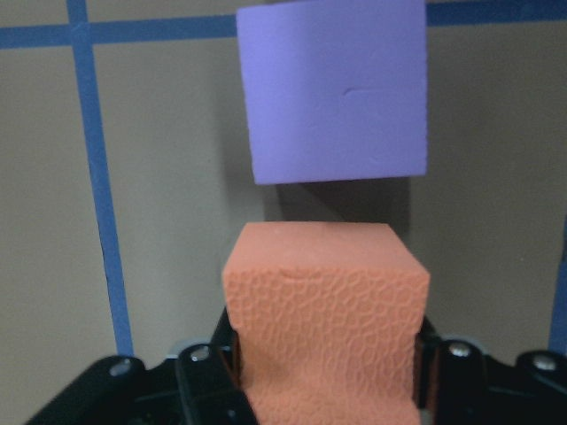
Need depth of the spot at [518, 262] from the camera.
Close to 21.1 cm.
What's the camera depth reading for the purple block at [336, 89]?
Around 13.8 cm.
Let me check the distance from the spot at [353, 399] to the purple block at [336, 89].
~10.0 cm
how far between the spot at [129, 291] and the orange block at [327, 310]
14.7 cm
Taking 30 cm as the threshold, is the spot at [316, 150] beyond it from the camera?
no
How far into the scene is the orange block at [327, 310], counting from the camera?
12.4 cm.
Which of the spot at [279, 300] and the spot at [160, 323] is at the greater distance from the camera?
The farther one is the spot at [160, 323].
